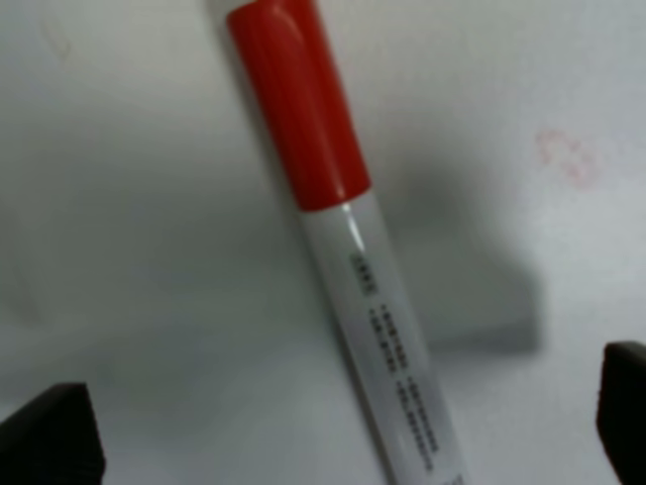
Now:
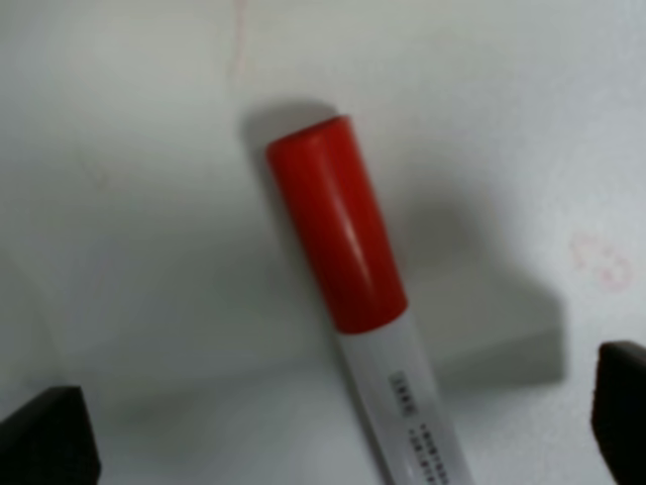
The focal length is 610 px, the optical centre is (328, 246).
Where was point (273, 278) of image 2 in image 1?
[238, 162]
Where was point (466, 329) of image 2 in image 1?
[431, 222]
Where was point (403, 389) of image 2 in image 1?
[364, 269]
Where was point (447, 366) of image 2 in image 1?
[411, 259]
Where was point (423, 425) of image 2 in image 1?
[381, 307]
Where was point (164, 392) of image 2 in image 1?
[128, 276]
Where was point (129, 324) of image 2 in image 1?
[93, 204]
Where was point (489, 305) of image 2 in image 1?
[453, 198]
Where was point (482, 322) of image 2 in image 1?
[447, 216]
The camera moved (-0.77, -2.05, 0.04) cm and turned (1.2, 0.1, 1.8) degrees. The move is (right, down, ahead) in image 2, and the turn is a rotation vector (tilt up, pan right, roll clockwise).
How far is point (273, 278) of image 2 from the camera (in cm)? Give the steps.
Same point in image 1: (238, 162)
Lens distortion: small
Corrected for the turn = (238, 162) rotated by (-1.2, -0.1, -1.8) degrees = (235, 178)
Parallax in y = 178 - 278 = -100 px
Pixels from centre = 178 - 246 = -68 px
Depth = (focal length * move down - pixels from centre * move ahead) / parallax = (610 * (-2.05) - (-68) * 0.04) / (-100) = (-1250.5 - (-2.72)) / (-100) = -1247.78 / (-100) = 12.5 cm
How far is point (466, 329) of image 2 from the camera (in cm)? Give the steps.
Same point in image 1: (431, 222)
Lens distortion: small
Corrected for the turn = (431, 222) rotated by (-1.2, -0.1, -1.8) degrees = (429, 232)
Parallax in y = 232 - 329 = -97 px
Pixels from centre = 232 - 246 = -14 px
Depth = (focal length * move down - pixels from centre * move ahead) / parallax = (610 * (-2.05) - (-14) * 0.04) / (-97) = (-1250.5 - (-0.56)) / (-97) = -1249.94 / (-97) = 12.9 cm
